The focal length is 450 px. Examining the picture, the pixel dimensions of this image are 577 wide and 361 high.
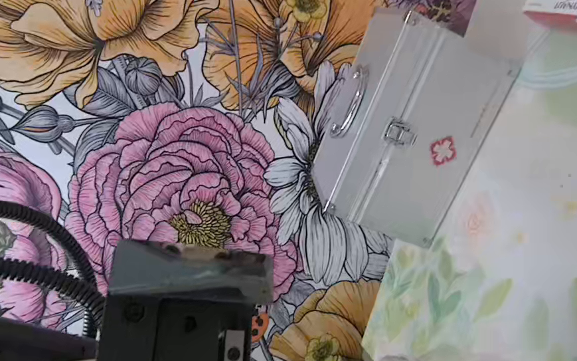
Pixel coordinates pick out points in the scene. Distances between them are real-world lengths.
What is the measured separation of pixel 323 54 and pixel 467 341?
17.85 inches

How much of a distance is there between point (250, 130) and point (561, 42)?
439mm

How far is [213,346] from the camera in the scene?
0.629 ft

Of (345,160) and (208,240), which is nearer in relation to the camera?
(345,160)

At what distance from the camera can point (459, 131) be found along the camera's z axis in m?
0.552

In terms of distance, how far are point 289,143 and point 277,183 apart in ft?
0.208

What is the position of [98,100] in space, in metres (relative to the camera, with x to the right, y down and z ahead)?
(-0.269, -0.106, 0.668)

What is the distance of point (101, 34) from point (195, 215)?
10.83 inches

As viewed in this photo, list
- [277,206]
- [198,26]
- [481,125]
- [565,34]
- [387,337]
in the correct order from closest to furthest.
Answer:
1. [565,34]
2. [481,125]
3. [387,337]
4. [198,26]
5. [277,206]

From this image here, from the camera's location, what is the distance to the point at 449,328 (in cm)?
51.2

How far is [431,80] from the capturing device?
52.8 centimetres

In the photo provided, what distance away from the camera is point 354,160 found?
1.823 ft

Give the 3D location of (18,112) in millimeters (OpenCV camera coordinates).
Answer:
(-367, -85, 649)

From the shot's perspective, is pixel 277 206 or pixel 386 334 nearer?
pixel 386 334

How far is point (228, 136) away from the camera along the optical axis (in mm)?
707

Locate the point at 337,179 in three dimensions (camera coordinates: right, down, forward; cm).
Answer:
(6.5, 0.1, 56.6)

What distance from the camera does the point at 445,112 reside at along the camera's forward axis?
54.2 centimetres

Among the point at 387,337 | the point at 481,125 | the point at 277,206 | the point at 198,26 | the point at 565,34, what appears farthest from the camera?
the point at 277,206

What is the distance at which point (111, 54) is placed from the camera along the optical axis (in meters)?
0.666

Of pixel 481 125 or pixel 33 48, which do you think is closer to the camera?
pixel 481 125

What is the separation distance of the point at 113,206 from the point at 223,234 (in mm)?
165

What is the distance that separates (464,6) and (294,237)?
18.61 inches

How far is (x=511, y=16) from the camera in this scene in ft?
1.914
